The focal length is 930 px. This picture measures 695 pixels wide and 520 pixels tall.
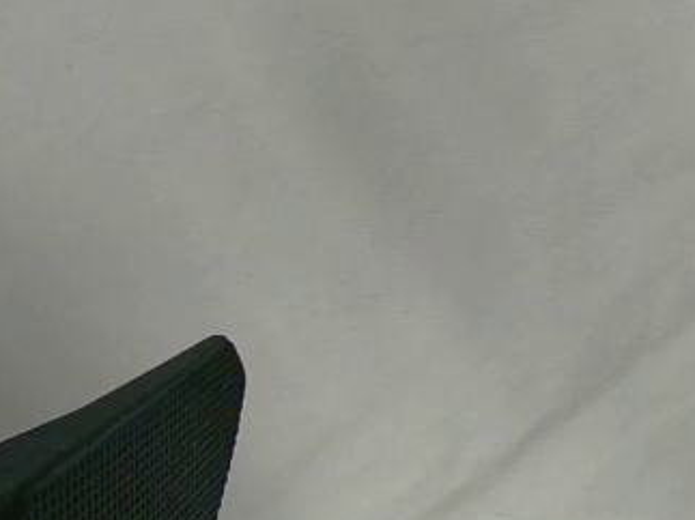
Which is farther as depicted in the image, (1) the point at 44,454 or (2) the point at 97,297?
(2) the point at 97,297

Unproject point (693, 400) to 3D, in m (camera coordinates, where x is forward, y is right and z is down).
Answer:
(0.308, 0.120, 0.049)

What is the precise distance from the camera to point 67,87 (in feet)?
0.992

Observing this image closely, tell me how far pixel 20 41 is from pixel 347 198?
109 mm

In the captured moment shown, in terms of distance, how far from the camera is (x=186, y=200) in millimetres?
303

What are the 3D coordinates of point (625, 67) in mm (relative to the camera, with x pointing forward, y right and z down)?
(309, 96, -67)

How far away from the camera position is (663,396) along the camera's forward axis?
30.8 cm

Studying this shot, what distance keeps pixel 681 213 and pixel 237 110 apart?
15.2 centimetres

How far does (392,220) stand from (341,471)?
0.270ft

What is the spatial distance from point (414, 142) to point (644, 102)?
3.21 inches

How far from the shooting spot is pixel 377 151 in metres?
0.305

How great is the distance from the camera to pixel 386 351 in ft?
1.000

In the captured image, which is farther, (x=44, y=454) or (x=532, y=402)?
(x=532, y=402)

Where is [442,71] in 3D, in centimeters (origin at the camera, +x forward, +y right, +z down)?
(30.6, 3.2, -6.2)

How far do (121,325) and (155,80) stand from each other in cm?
7.7

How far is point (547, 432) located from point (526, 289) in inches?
1.92

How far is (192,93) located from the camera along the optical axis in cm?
30.3

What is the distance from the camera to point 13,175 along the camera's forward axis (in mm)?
301

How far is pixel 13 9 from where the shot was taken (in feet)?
0.991

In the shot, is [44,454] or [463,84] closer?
[44,454]

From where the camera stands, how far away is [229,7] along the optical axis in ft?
0.998
